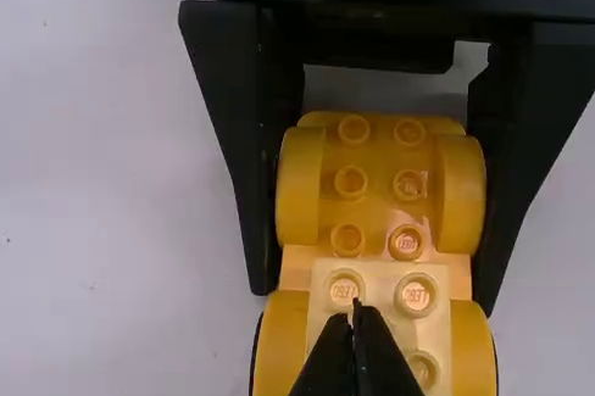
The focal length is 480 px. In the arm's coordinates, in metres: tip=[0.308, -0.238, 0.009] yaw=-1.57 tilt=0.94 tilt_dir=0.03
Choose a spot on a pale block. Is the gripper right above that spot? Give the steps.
Pale block: at (382, 293)
Spot straight below the gripper: (361, 359)
Error right in the image ≈ 0.006 m
Error up in the image ≈ 0.011 m
Image right, in the arm's axes = (cos(yaw), sin(yaw)) = (cos(-1.57), sin(-1.57)) = (0.001, -1.000)
Image up, in the arm's axes = (-sin(yaw), cos(yaw)) = (1.000, 0.001)
Move = error right * image right + error up * image up = 0.006 * (0.001, -1.000) + 0.011 * (1.000, 0.001) = (0.011, -0.006) m
New position = tip + move = (0.308, -0.238) + (0.011, -0.006) = (0.319, -0.244) m
Length of the move = sqrt(0.011^2 + (-0.006)^2) = 0.013 m
Lined up (within 0.02 m)? 0.013 < 0.02, so yes
